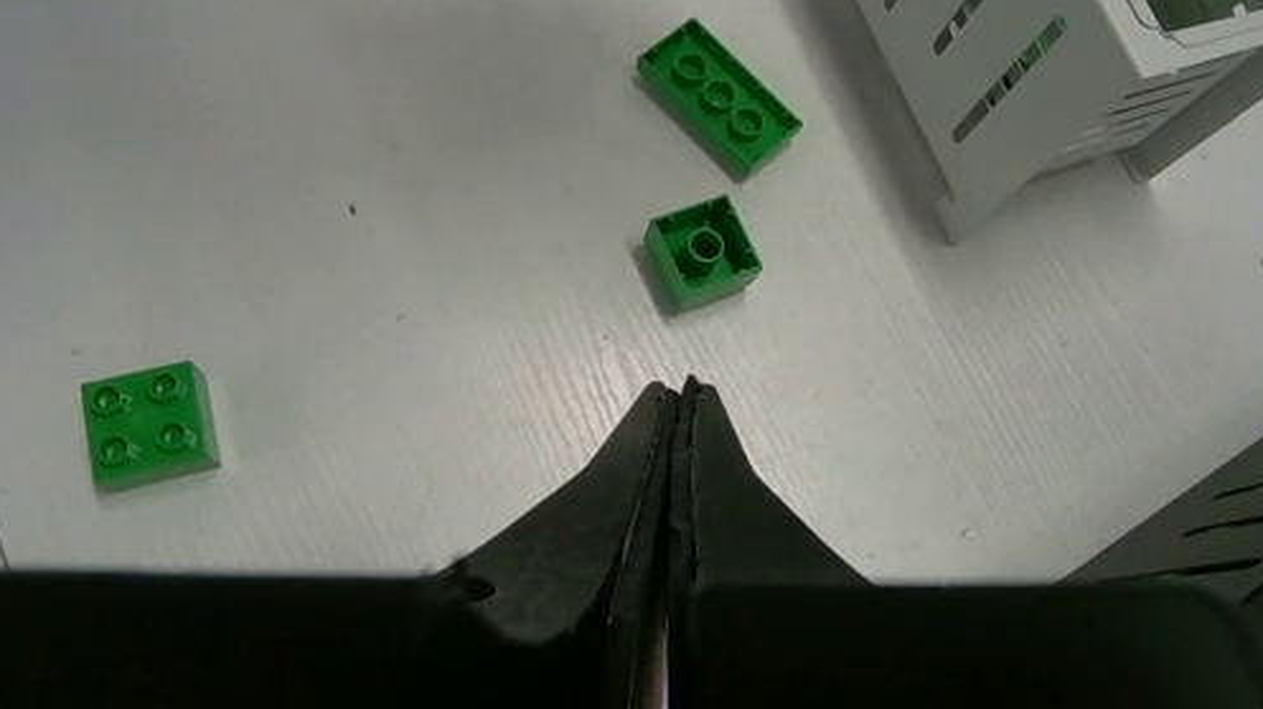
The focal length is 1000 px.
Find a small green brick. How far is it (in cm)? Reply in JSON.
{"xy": [148, 420], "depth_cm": 30.3}
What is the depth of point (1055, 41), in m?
0.32
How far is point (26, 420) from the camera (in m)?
0.31
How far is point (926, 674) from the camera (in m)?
0.03
